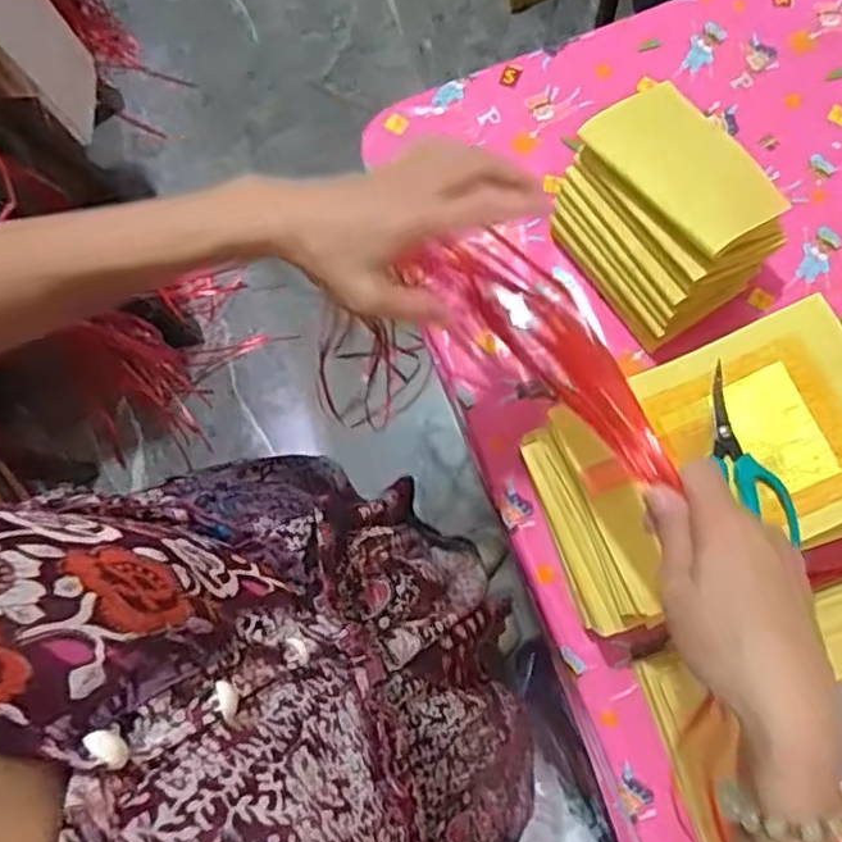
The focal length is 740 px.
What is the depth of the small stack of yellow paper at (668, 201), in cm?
64.3
